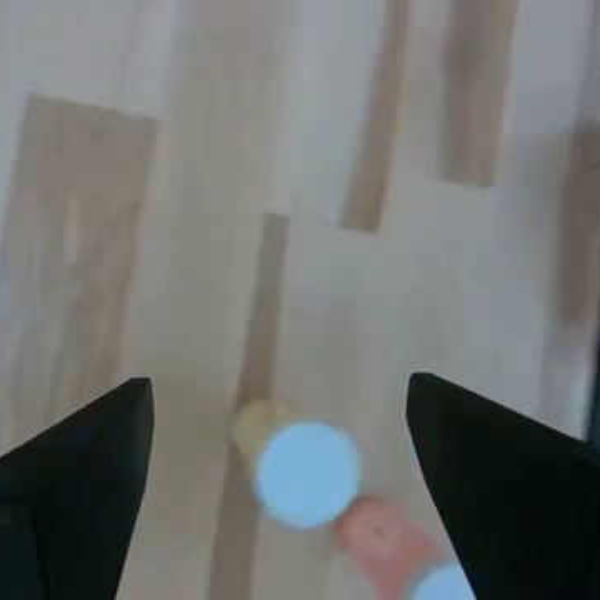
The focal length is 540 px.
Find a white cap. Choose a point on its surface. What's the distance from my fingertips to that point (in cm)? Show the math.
Where the fingertips would meet: pixel (278, 399), depth ≈ 11.0 cm
White cap: pixel (310, 457), depth ≈ 13.7 cm
Forward = object depth − fingertip depth = 13.7 − 11.0 = 2.7 cm
Right of the fingertips ≈ 1.1 cm
Down from the fingertips ≈ 2.0 cm
Distance = √(forward² + right² + down²) = √(2.7² + 1.1² + 2.0²) = 3.5 cm
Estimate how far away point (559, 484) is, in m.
0.063
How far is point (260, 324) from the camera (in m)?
0.200
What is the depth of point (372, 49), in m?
0.210
